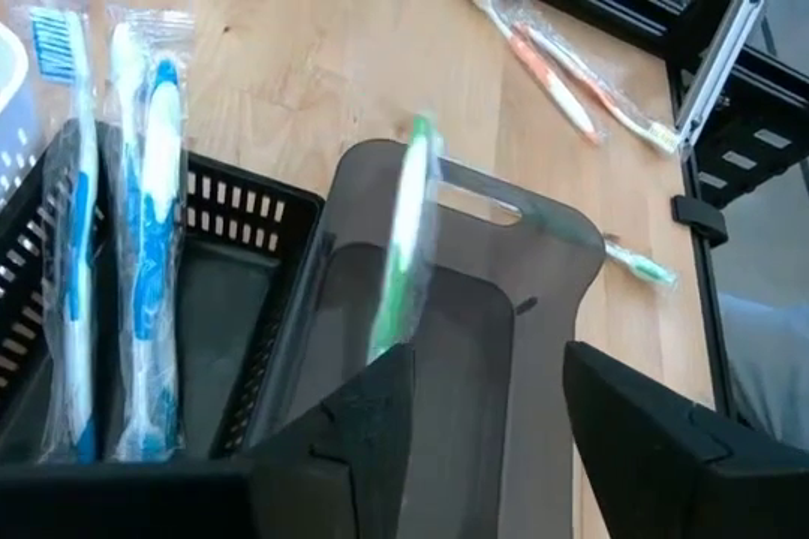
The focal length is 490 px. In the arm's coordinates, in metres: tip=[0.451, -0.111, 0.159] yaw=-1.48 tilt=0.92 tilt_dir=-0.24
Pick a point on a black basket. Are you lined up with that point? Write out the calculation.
Black basket: pixel (252, 216)
Going straight down, the gripper lands at: (338, 457)
Gap right in the image ≈ -0.060 m
Gap up in the image ≈ 0.105 m
Image right, in the arm's axes = (cos(yaw), sin(yaw)) = (cos(-1.48), sin(-1.48)) = (0.091, -0.996)
Image up, in the arm's axes = (-sin(yaw), cos(yaw)) = (0.996, 0.091)
Move = gap right × image right + gap up × image up = -0.060 × (0.091, -0.996) + 0.105 × (0.996, 0.091) = (0.099, 0.069) m
Target = tip + move = (0.451, -0.111) + (0.099, 0.069) = (0.550, -0.042) m
Length of the move = √(0.099² + 0.069²) = 0.121 m
Lined up (within 0.02 m)? 0.121 ≥ 0.02, so no
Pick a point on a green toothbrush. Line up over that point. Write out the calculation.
Green toothbrush: pixel (412, 234)
Going straight down, the gripper lands at: (338, 457)
Gap right in the image ≈ 0.007 m
Gap up in the image ≈ 0.082 m
Image right, in the arm's axes = (cos(yaw), sin(yaw)) = (cos(-1.48), sin(-1.48)) = (0.091, -0.996)
Image up, in the arm's axes = (-sin(yaw), cos(yaw)) = (0.996, 0.091)
Move = gap right × image right + gap up × image up = 0.007 × (0.091, -0.996) + 0.082 × (0.996, 0.091) = (0.082, 0.000) m
Target = tip + move = (0.451, -0.111) + (0.082, 0.000) = (0.533, -0.111) m
Length of the move = √(0.082² + 0.000²) = 0.082 m
Lined up to begin with (within 0.02 m)? 0.082 ≥ 0.02, so no
